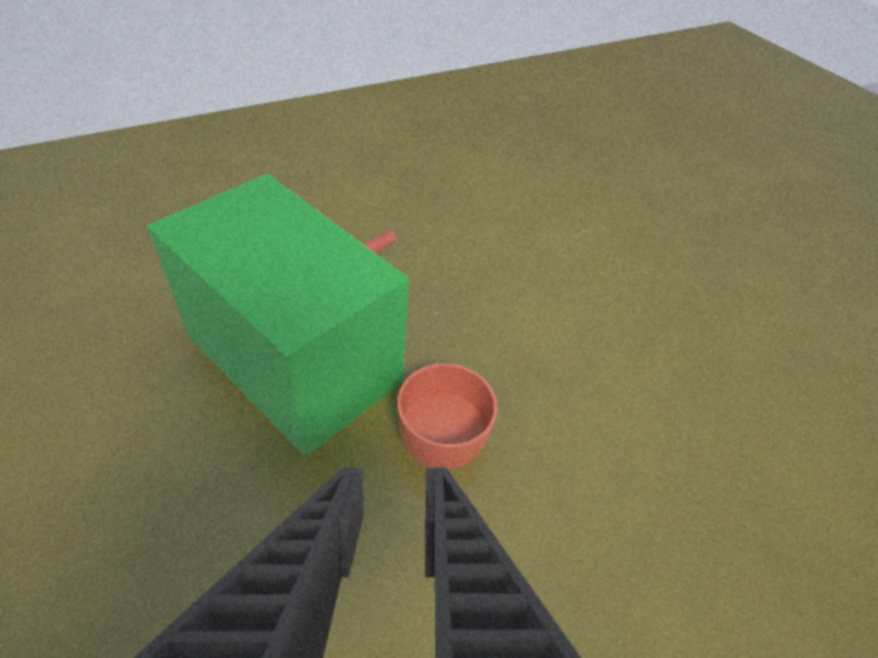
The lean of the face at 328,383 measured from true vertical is 0°.
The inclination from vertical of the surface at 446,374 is 2°.
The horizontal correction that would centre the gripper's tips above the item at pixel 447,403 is 3.6 inches.
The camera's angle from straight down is 42°.
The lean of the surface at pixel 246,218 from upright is 90°.
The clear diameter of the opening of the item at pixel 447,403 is 1.8 inches.
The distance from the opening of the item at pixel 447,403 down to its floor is 0.9 inches.
